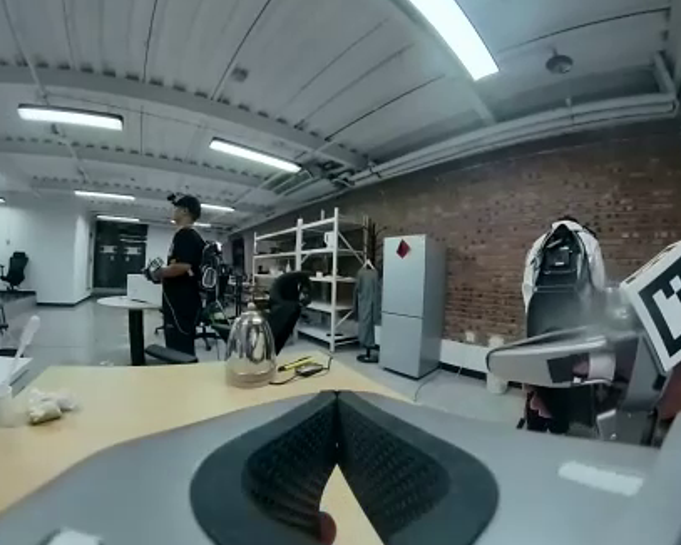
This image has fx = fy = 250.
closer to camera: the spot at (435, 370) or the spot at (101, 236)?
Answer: the spot at (435, 370)
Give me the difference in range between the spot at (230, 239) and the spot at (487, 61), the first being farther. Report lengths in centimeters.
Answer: 381 centimetres
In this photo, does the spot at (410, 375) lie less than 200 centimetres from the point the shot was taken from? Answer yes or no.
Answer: no
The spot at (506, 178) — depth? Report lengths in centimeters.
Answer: 235 centimetres
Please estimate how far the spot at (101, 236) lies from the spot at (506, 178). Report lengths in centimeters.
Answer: 705 centimetres
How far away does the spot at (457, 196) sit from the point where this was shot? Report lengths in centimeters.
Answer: 276 centimetres
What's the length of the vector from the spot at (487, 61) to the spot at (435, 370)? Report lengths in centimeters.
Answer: 294 centimetres
